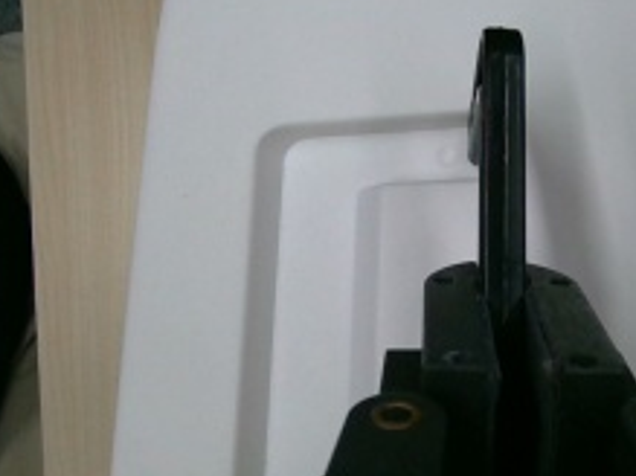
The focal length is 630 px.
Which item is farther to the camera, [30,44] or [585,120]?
[30,44]

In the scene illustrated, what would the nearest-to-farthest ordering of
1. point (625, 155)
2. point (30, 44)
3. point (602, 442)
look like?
point (602, 442) → point (625, 155) → point (30, 44)

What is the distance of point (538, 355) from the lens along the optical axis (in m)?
0.075

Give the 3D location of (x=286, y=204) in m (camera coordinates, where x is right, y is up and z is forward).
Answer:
(-0.007, 0.008, 0.154)

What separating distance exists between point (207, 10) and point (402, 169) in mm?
70

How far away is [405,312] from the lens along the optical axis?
131mm

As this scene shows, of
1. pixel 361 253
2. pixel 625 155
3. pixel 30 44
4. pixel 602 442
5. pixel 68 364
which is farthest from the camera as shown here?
pixel 30 44

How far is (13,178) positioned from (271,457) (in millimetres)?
437

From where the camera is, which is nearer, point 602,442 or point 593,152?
point 602,442

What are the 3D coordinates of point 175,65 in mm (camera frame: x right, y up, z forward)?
(-35, 44, 171)

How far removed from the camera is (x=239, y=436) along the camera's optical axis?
0.436 feet

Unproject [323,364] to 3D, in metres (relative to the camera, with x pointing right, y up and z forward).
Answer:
(0.002, -0.027, 0.137)

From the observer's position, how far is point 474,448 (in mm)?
72

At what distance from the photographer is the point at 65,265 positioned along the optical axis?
15.04 inches

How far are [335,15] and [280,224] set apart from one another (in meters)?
0.052

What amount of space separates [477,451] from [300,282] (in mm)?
79

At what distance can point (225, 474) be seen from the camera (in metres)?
0.130

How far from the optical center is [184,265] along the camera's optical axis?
151 mm

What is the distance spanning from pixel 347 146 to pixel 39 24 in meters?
0.342

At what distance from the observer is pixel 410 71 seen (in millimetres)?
143

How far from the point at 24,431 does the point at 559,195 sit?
16.75 inches

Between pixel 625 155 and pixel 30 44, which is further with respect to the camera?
pixel 30 44

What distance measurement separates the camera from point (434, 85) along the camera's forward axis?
0.140m
